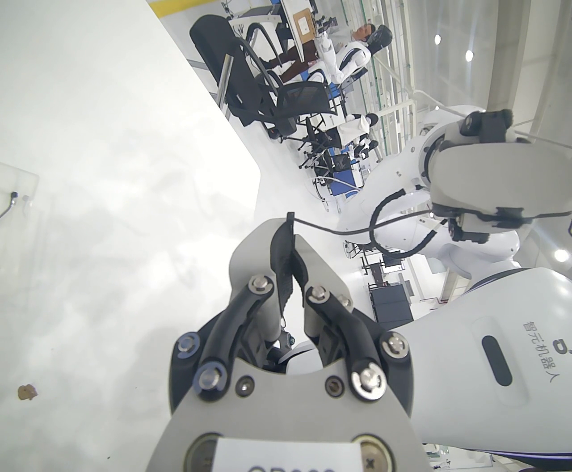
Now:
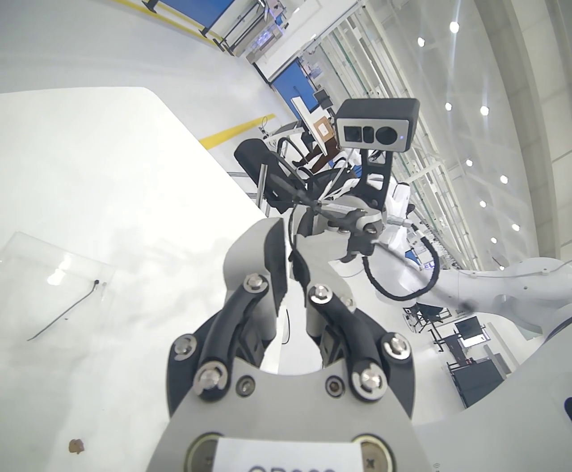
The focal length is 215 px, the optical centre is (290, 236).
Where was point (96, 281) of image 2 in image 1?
[14, 194]
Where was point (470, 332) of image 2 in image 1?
[392, 262]
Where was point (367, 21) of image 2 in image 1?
out of view
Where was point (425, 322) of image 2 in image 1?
[359, 251]
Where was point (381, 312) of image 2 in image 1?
[324, 239]
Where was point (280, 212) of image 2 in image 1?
[243, 123]
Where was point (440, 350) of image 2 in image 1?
[365, 273]
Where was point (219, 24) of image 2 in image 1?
out of view
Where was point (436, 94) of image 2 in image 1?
[430, 20]
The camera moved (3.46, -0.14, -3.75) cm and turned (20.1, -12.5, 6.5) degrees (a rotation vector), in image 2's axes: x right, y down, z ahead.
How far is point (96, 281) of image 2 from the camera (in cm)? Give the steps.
Match in image 1: (14, 194)
Lens distortion: too large to triangulate
Estimated depth ≈ 24.2 cm
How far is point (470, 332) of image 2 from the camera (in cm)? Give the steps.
Match in image 1: (392, 262)
Lens distortion: too large to triangulate
Estimated depth ≈ 491.6 cm
